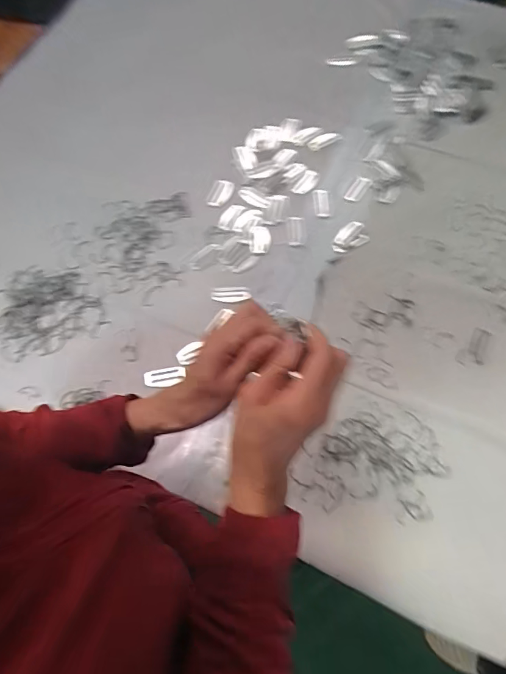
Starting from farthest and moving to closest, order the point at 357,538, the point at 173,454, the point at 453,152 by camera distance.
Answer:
the point at 453,152, the point at 173,454, the point at 357,538

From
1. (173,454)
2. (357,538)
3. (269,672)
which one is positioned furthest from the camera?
(173,454)

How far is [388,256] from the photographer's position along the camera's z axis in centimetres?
73.6

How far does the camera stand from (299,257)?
2.435ft

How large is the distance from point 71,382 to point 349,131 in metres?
0.687

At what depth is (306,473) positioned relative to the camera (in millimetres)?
616

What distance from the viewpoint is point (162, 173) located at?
1.129 metres

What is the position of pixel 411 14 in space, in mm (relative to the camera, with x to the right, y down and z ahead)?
(328, -669, 880)

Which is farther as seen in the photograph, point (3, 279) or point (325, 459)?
point (3, 279)

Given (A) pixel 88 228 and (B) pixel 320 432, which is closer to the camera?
(B) pixel 320 432

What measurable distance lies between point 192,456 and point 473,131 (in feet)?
2.620

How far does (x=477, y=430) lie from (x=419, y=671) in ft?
2.997

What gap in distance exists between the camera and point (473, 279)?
2.379 ft

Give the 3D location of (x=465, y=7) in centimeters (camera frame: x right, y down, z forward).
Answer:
(41.8, -64.8, 83.4)

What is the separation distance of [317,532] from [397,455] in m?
0.162

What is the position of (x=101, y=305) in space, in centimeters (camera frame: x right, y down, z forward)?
(-25.5, -5.4, 71.5)

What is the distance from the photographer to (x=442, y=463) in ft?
2.007

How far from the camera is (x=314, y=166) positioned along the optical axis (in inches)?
31.97

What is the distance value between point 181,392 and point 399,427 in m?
0.412

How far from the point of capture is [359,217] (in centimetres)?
75.7

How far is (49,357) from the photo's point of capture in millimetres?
688

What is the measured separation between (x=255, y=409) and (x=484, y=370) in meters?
0.507

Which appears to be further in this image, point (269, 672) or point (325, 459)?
point (325, 459)
